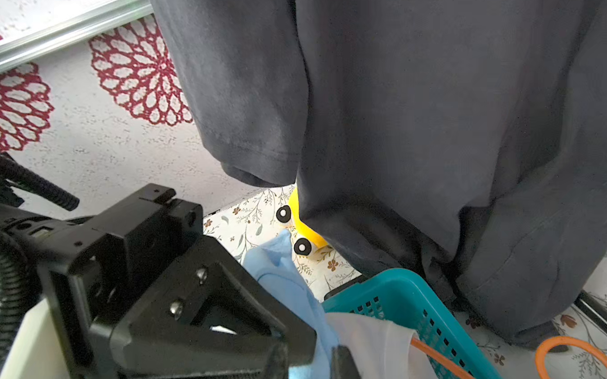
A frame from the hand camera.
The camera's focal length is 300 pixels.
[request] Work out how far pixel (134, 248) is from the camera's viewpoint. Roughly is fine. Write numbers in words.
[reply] one hundred twenty millimetres
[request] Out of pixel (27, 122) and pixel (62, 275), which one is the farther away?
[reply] pixel (27, 122)
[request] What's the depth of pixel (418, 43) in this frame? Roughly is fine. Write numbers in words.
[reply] two hundred fifteen millimetres
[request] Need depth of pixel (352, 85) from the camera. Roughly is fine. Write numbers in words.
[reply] two hundred forty-six millimetres
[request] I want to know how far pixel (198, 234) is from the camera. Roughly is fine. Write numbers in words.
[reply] one hundred fifty-six millimetres
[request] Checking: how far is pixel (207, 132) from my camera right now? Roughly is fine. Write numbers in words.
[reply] two hundred thirteen millimetres
